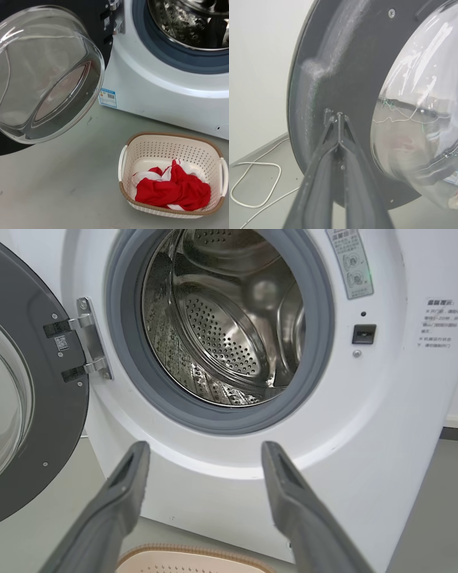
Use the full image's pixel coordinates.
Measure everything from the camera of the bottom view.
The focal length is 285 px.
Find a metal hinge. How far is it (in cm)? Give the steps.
Location: (90, 338)
Edges: (76, 300), (96, 370)
Size in the image = sqrt((96 - 76)^2 + (370 - 300)^2) = 73 px
True size: about 11.9 cm
Depth = focal length * true size / size in the image = 285 * 11.9 / 73 = 46.5 cm
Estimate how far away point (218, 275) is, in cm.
72.4
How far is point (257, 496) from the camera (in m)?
0.520
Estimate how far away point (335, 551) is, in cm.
6.8
